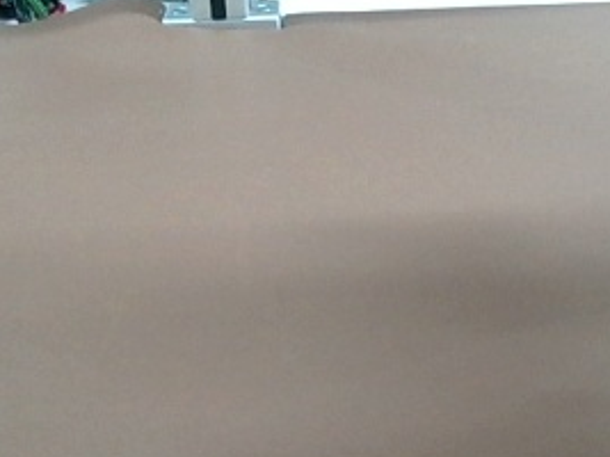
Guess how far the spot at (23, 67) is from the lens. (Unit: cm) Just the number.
57.6

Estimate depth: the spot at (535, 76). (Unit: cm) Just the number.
52.9

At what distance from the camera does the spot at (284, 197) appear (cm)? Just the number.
41.2

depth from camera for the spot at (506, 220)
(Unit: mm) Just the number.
387

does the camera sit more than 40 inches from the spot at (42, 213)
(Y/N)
N

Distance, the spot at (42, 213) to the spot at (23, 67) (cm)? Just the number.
20.0

